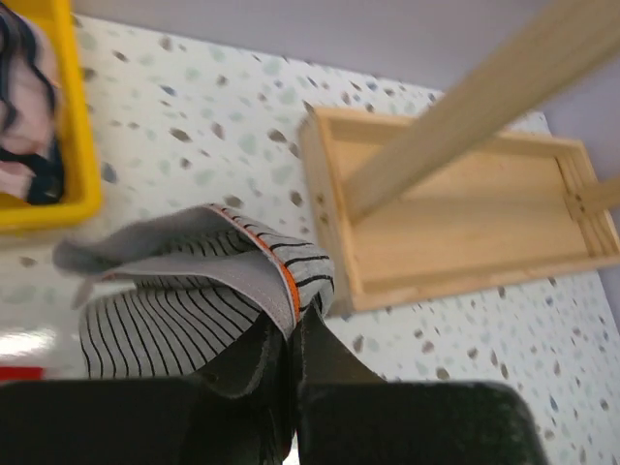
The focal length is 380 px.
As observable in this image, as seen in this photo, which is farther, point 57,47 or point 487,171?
point 487,171

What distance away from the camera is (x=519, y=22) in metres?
0.515

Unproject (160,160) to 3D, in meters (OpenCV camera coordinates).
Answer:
(-0.162, -0.078, 0.390)

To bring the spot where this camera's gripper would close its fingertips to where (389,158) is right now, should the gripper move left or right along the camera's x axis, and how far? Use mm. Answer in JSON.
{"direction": "right", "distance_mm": 75}

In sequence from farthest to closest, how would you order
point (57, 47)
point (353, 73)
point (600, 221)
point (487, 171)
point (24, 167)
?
point (600, 221), point (487, 171), point (353, 73), point (57, 47), point (24, 167)

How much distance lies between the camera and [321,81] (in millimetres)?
523

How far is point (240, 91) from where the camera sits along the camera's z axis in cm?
45.8

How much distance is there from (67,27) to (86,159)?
0.126 m

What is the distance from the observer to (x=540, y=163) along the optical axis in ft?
2.295

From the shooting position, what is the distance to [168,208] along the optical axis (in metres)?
0.379

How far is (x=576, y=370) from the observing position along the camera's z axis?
0.585 metres

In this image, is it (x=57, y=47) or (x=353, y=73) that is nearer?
(x=57, y=47)

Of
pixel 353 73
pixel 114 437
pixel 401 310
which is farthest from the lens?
pixel 353 73

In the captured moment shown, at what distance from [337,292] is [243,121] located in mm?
228

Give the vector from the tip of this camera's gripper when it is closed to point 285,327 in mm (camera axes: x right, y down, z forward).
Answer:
(0, 1, -42)

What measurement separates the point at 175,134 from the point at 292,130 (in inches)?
5.58

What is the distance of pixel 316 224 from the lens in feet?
1.449

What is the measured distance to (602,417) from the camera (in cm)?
57.9

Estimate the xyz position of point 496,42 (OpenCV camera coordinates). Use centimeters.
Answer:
(26.3, -28.2, 54.5)

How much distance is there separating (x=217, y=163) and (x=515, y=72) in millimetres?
298

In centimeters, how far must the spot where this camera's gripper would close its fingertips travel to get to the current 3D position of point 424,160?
20.4

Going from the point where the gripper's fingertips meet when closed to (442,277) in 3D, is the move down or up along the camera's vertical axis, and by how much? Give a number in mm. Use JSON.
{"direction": "down", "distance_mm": 32}

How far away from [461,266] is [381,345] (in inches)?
6.98

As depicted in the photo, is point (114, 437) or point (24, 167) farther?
point (24, 167)

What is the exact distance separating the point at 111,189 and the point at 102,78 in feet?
0.406

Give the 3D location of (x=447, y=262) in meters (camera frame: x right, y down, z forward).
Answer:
(0.180, 0.036, 0.520)

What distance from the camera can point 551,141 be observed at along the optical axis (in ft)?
2.153
